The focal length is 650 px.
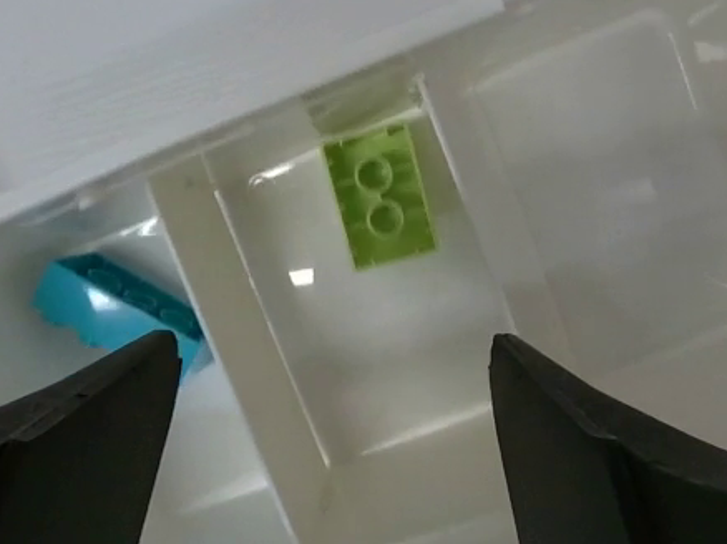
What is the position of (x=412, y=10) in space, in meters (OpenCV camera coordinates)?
(0.018, -0.098, 0.243)

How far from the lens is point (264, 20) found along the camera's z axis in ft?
0.817

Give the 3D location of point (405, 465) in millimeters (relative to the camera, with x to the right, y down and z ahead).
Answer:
(16, 72, 245)

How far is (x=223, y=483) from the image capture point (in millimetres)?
272

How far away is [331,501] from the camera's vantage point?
0.782 feet

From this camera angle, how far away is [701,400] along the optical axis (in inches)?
9.37

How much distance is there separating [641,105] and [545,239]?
0.060 meters

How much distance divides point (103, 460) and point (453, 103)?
18.5cm

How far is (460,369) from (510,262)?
4.6cm

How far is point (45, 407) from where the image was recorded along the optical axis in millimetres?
97

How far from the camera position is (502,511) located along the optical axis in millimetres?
190

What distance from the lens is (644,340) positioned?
0.252 meters

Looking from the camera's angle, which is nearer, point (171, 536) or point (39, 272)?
point (39, 272)

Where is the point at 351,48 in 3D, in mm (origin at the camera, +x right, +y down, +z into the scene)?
(-3, -55, 159)

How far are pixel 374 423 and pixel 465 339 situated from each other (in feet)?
0.166

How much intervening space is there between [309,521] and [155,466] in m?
0.097

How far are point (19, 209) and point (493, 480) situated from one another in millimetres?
161

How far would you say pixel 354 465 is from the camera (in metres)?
0.261

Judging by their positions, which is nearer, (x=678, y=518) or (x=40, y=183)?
(x=678, y=518)

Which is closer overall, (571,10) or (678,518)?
(678,518)

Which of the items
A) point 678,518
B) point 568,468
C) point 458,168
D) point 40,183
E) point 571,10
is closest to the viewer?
point 678,518

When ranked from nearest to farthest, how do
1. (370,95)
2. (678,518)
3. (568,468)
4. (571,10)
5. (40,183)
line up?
(678,518) < (568,468) < (40,183) < (370,95) < (571,10)

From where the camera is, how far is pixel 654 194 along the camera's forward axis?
0.801ft
